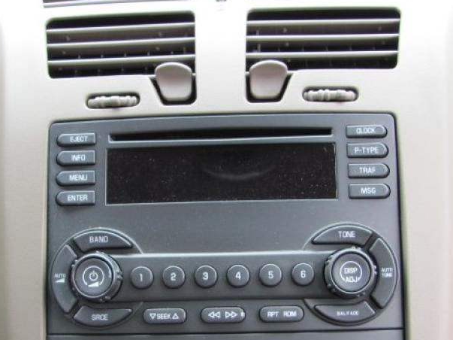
Along whichever side is longest, how long is the cd player slot? (Unit: mm)
128 millimeters
Along whichever side is longest, how long is the radio display screen at (x=221, y=174)? (Unit: mm)
131 millimeters
Along whichever side is longest, how long is the vent louver at (x=324, y=38)? (Unit: mm)
89 millimeters
